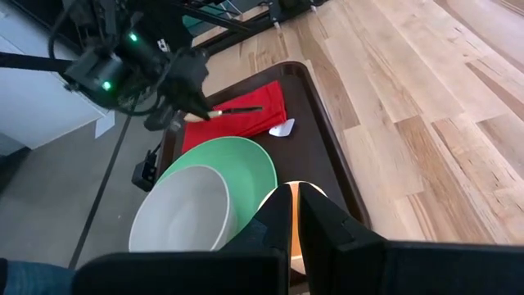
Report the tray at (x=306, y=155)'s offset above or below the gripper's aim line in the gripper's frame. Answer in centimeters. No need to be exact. down 11 centimetres
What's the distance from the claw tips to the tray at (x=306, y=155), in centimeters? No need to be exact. about 33 centimetres
